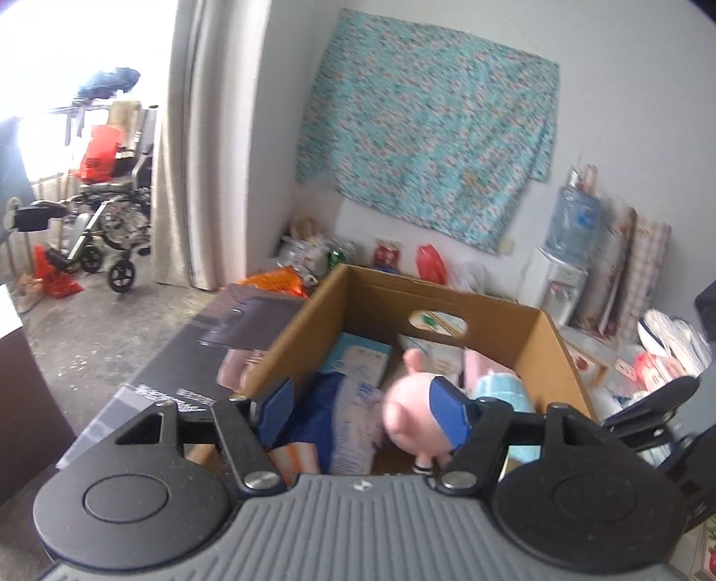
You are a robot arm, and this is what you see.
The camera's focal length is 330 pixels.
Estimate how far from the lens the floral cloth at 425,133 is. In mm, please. The floral cloth at 425,133 lies at roughly 1453 mm from the camera.
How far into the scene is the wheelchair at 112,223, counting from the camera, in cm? Relative to the camera, the wheelchair at 112,223 sits at a depth of 106.2 cm.
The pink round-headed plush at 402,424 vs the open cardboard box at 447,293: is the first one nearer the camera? yes
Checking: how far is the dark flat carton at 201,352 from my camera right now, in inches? The z-distance from the camera to the dark flat carton at 201,352 is 17.4 in.
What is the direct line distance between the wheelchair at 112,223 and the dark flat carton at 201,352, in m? The distance separating the wheelchair at 112,223 and the dark flat carton at 201,352 is roughly 1.090 m.
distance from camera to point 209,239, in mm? Looking through the camera, point 209,239 is about 1257 mm away.
